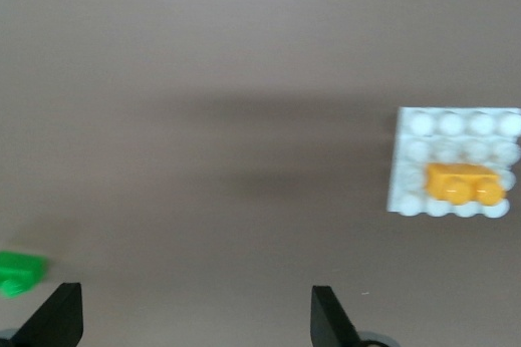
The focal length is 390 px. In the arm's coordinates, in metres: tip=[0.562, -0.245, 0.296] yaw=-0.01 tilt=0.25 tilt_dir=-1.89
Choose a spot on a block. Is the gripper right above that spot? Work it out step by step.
Block: at (466, 185)
Spot straight below the gripper: (233, 117)
Offset right in the image ≈ 0.238 m
Offset up in the image ≈ -0.056 m
Image right, in the arm's axes = (cos(yaw), sin(yaw)) = (cos(-0.01), sin(-0.01)) = (1.000, -0.010)
Image up, in the arm's axes = (-sin(yaw), cos(yaw)) = (0.010, 1.000)
Move = offset right × image right + offset up × image up = 0.238 × (1.000, -0.010) + (-0.056) × (0.010, 1.000) = (0.237, -0.058) m
New position = tip + move = (0.562, -0.245) + (0.237, -0.058) = (0.799, -0.303) m
Length of the move = √(0.237² + (-0.058)²) = 0.244 m
Lined up (within 0.02 m)? 0.244 ≥ 0.02, so no
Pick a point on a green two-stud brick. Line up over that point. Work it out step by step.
Green two-stud brick: at (12, 274)
Spot straight below the gripper: (233, 117)
Offset right in the image ≈ -0.276 m
Offset up in the image ≈ -0.188 m
Image right, in the arm's axes = (cos(yaw), sin(yaw)) = (cos(-0.01), sin(-0.01)) = (1.000, -0.010)
Image up, in the arm's axes = (-sin(yaw), cos(yaw)) = (0.010, 1.000)
Move = offset right × image right + offset up × image up = -0.276 × (1.000, -0.010) + (-0.188) × (0.010, 1.000) = (-0.278, -0.185) m
New position = tip + move = (0.562, -0.245) + (-0.278, -0.185) = (0.284, -0.430) m
Length of the move = √((-0.278)² + (-0.185)²) = 0.334 m
Already lined up (within 0.02 m)? 0.334 ≥ 0.02, so no
